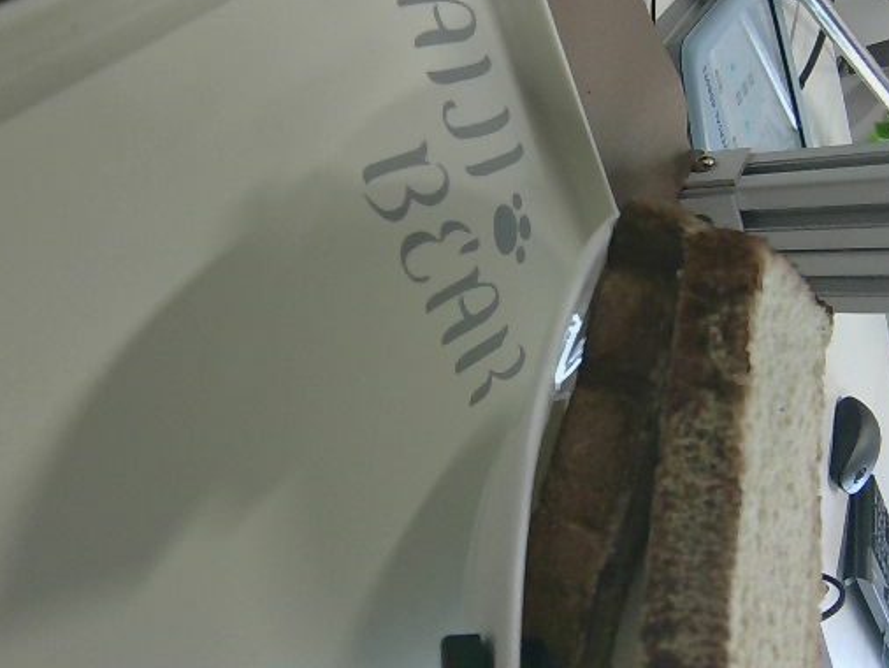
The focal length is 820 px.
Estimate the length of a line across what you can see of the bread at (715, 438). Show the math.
Actual size ≈ 4.8 cm
Edge pixels: (559, 434), (817, 442)
Size in pixels = √((817 − 559)² + (442 − 434)²) = 258 px
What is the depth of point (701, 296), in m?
0.14
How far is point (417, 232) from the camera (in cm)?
21.0
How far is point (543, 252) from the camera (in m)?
0.26
